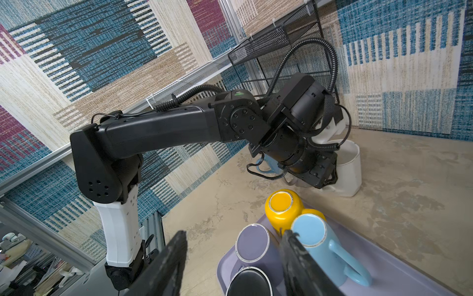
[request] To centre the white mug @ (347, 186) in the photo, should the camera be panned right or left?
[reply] Right.
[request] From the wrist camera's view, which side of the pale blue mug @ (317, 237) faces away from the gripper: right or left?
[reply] Right.
